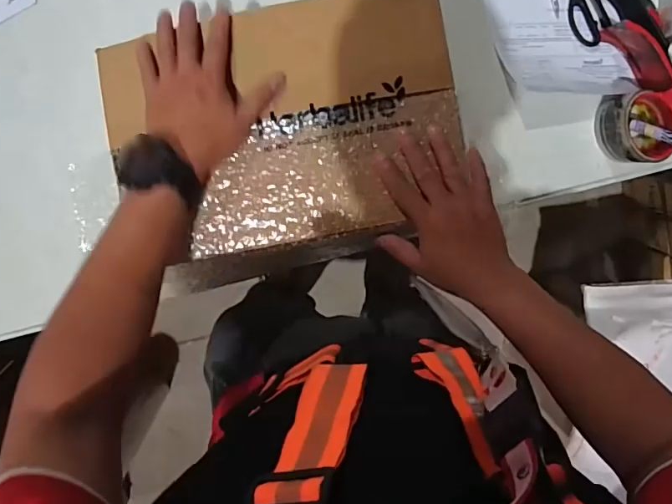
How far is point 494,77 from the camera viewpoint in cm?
56.7

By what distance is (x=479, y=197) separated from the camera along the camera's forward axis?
0.453m

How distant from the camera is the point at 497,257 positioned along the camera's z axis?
434 mm

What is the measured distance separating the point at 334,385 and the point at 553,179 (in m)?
0.410

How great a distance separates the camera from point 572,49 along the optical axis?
562mm

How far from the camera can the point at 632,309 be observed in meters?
0.884

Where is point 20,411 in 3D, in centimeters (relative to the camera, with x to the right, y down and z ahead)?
(-20.7, 10.4, 27.9)

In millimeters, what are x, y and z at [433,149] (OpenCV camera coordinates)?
(88, -92, 451)

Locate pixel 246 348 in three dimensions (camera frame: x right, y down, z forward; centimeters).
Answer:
(-11.0, 11.8, 61.7)

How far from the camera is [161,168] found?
37.0 centimetres

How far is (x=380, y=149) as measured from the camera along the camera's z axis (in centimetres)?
45.3

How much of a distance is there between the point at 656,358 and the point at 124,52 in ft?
3.348

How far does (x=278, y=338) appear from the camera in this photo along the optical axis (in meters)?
0.609

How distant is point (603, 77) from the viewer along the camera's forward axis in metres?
0.571
